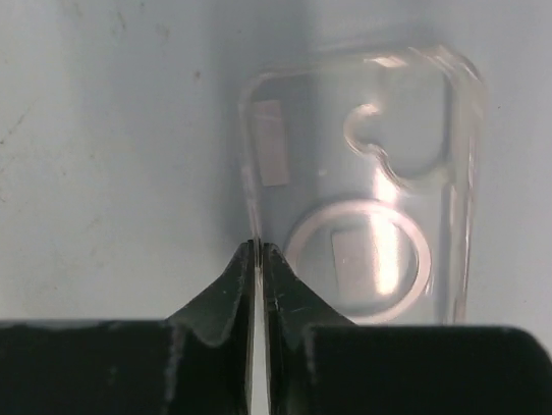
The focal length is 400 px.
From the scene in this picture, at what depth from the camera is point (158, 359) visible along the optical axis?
32 millimetres

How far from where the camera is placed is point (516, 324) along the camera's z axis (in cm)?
16.9

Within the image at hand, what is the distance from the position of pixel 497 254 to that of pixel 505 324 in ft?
0.110

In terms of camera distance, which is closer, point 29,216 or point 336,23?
point 336,23

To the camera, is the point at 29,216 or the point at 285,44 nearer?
the point at 285,44

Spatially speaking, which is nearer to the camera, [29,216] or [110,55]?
[110,55]

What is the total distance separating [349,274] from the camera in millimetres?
160

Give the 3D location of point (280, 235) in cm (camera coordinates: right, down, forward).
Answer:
(0.2, 1.1, 15.3)

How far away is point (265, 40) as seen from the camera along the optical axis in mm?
129

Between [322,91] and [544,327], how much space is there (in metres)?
0.136

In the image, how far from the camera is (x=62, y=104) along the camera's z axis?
0.136 metres

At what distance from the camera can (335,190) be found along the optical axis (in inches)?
5.79

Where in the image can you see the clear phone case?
[370, 213]

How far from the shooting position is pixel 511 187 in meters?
0.147

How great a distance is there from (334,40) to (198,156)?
6.1cm

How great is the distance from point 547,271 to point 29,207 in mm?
204

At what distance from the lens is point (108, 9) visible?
12.5 centimetres

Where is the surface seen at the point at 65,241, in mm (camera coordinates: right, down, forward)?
(-83, 13, 154)
